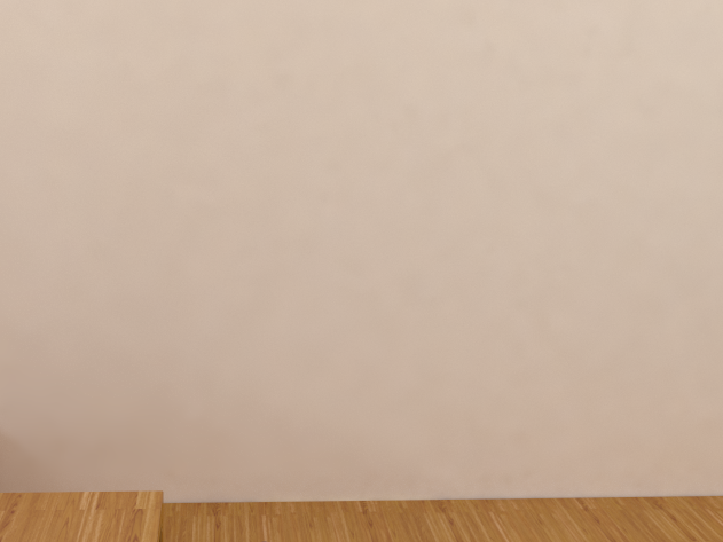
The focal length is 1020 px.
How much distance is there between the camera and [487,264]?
3.91 m

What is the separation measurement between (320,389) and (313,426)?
157 mm

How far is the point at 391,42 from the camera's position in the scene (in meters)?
3.68

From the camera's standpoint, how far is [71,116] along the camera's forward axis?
358 cm

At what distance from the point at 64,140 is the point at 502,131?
1598mm

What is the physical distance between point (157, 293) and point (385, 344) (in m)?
0.89

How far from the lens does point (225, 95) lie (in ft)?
12.0

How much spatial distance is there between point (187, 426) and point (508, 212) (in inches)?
58.0

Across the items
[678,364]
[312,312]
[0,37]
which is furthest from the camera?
[678,364]

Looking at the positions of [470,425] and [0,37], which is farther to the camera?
[470,425]

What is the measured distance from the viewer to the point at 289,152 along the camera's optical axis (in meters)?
3.72

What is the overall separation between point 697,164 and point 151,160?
2.06m

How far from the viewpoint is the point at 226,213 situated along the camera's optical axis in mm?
3731

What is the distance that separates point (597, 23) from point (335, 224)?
3.97 ft

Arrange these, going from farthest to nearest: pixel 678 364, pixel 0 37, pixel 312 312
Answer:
1. pixel 678 364
2. pixel 312 312
3. pixel 0 37

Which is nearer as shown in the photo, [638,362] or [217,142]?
[217,142]

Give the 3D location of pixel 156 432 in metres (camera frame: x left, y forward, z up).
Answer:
(0.79, 3.87, -0.62)

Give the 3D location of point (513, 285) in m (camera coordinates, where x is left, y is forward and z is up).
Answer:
(-0.59, 3.94, -0.06)

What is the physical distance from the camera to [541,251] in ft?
12.9

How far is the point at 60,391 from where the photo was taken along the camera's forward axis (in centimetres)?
378

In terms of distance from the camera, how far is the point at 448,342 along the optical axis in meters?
3.95

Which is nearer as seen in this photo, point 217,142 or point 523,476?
point 217,142

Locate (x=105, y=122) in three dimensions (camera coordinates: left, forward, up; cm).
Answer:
(91, 360, 53)
